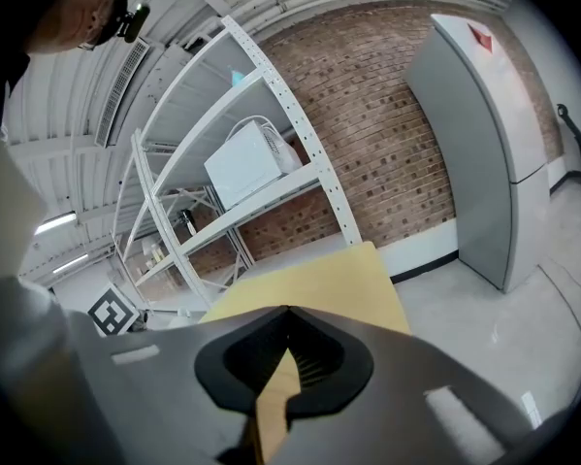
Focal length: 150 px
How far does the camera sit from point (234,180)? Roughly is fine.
approx. 53cm

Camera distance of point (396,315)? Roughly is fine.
approx. 17cm

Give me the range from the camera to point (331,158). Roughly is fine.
approx. 95cm

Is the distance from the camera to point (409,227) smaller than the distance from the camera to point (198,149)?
no

